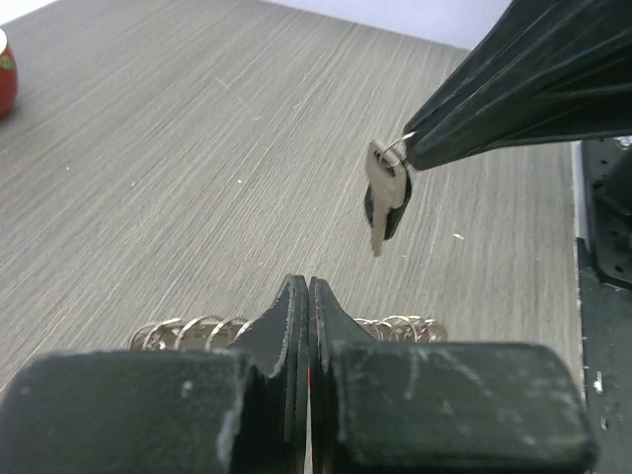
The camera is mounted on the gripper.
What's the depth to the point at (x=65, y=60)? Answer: 0.450 meters.
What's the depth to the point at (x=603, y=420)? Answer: 0.235 meters.
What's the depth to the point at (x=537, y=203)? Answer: 0.352 meters.
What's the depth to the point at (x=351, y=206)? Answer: 0.333 meters.
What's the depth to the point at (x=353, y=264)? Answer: 0.297 meters.
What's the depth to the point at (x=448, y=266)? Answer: 0.301 meters.
